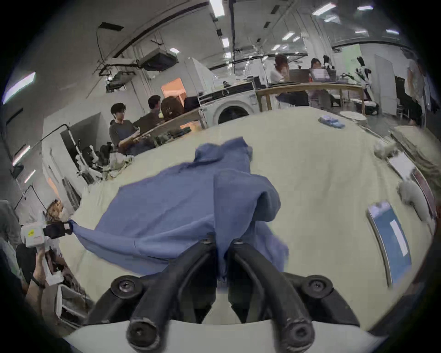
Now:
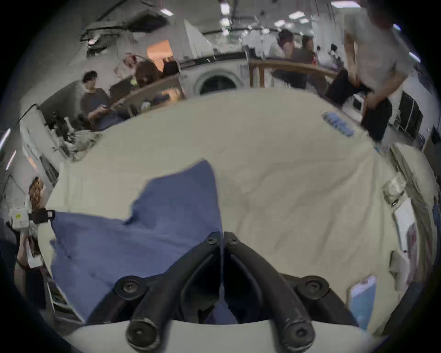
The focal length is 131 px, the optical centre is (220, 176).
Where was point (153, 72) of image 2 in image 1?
[177, 106]
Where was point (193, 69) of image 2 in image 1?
[210, 103]
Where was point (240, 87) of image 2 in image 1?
[252, 113]
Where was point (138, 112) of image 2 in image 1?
[163, 143]
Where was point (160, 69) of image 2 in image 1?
[182, 105]
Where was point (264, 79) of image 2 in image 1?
[270, 103]
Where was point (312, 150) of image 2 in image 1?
[310, 140]
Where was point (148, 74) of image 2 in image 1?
[173, 108]
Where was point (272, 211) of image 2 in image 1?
[289, 171]
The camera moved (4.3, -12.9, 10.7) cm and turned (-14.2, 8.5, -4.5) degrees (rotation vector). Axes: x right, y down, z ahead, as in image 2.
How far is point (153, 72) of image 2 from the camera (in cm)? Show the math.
Same point in image 1: (177, 106)
Lens distortion: too large to triangulate
Depth ≈ 83.3 cm
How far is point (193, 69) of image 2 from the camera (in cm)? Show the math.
Same point in image 1: (210, 103)
Lens distortion: too large to triangulate
Depth ≈ 84.4 cm
